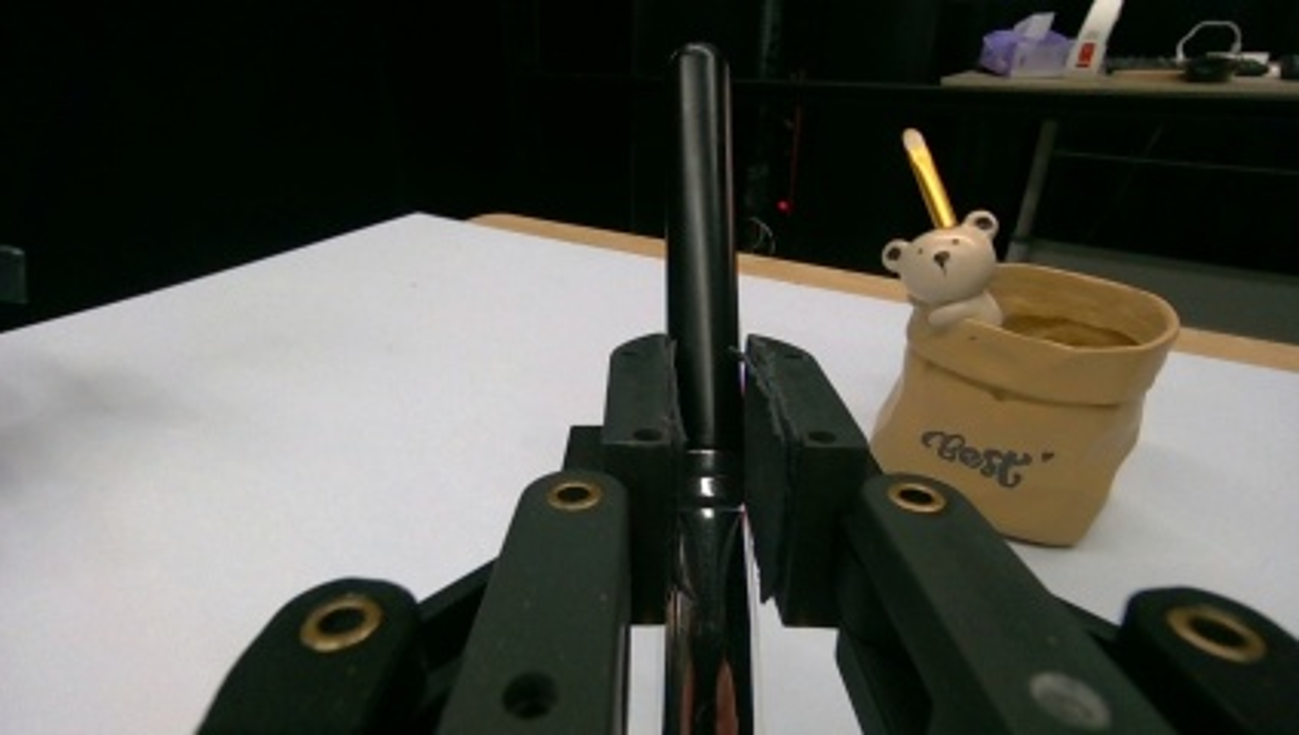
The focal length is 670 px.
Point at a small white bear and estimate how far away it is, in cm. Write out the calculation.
Position in the image: (945, 264)
Edges: (940, 232), (943, 327)
Span in pixels = √((943 - 940)² + (327 - 232)²) = 95 px
Physical span ≈ 3.0 cm
Distance from the camera = focal length · physical span / span in pixels = 670 · 3.0 / 95 = 21.2 cm
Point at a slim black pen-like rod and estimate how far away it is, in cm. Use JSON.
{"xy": [700, 222], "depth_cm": 9.4}
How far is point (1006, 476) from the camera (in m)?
0.216
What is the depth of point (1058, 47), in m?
1.078
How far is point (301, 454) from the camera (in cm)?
29.6
